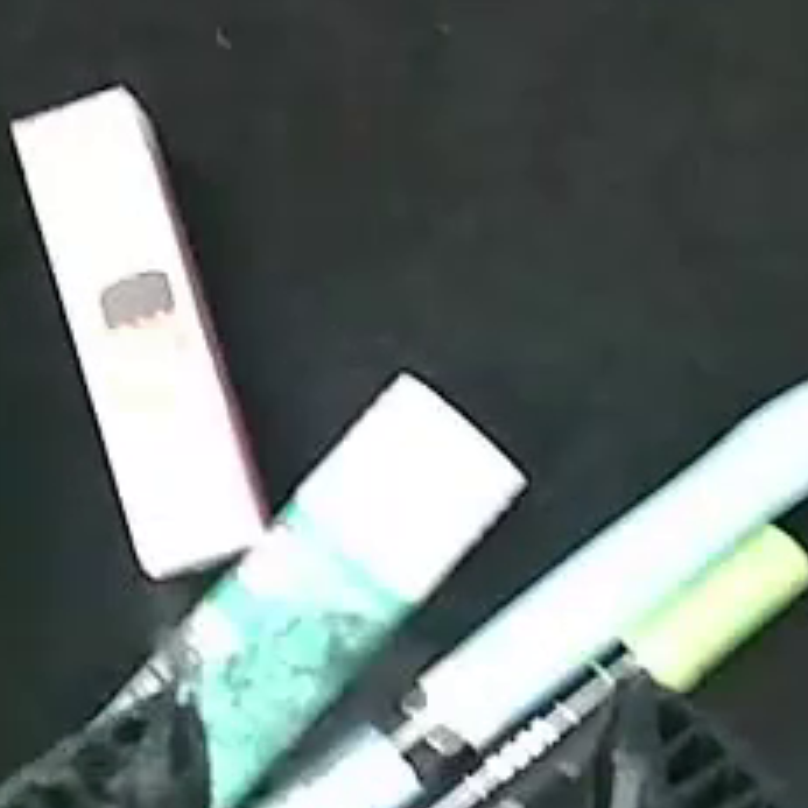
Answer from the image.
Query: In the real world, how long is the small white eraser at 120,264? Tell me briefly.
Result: My estimate is 6.3 centimetres.
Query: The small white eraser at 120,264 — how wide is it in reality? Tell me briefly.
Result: Close to 1.8 centimetres.
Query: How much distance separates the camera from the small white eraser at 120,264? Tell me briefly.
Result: Estimated at 20.5 centimetres.
